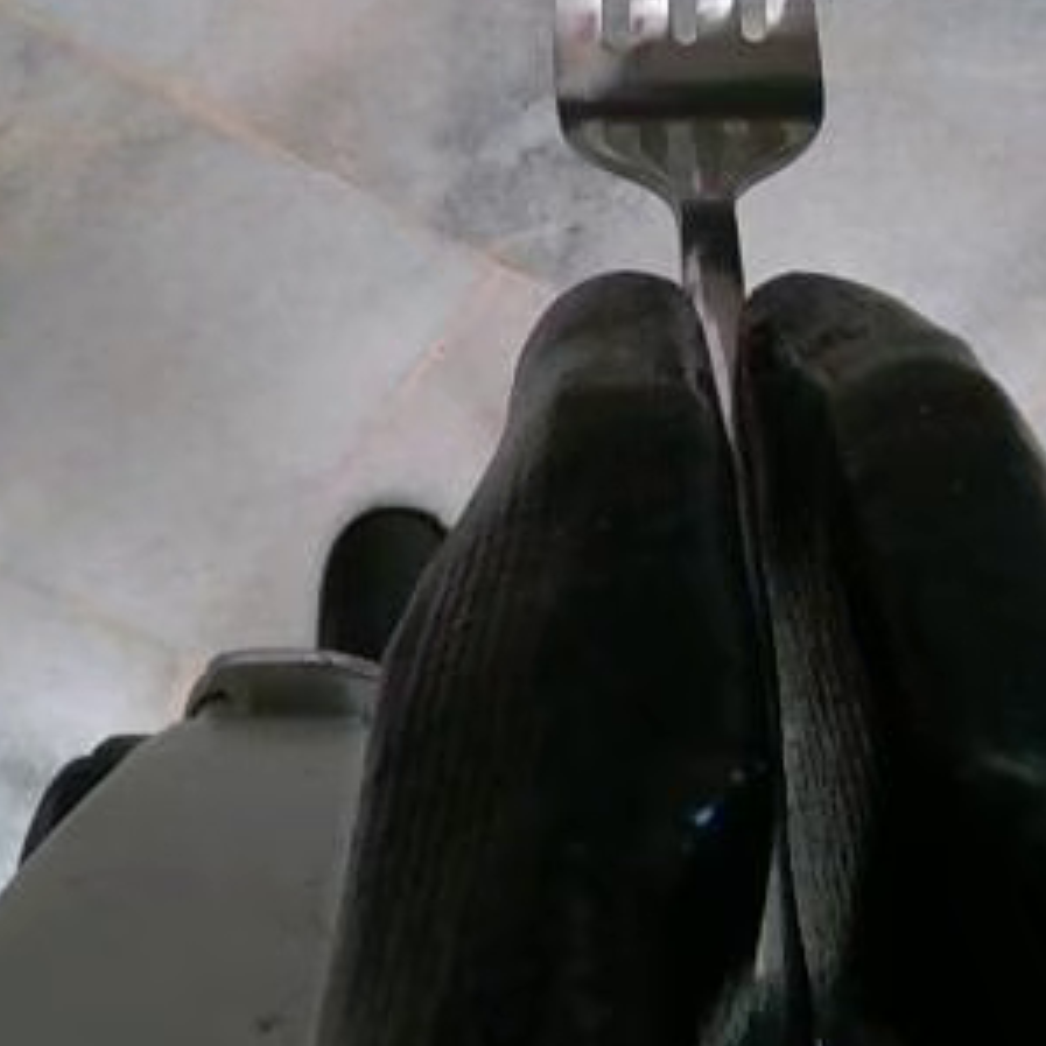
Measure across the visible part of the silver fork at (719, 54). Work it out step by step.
Real size ≈ 2.2 cm
Edge pixels: (554, 70), (815, 46)
Size in the image = √((815 - 554)² + (70 - 46)²) = 262 px
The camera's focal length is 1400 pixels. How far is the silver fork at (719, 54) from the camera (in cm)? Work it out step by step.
Depth = focal length · real size / size in the image = 1400 · 2.2 / 262 = 11.8 cm
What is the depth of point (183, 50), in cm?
66.7
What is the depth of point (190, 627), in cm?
65.3
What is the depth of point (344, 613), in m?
0.638
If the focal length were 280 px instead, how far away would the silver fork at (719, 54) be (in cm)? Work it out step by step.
Depth = focal length · real size / size in the image = 280 · 2.2 / 262 = 2.4 cm
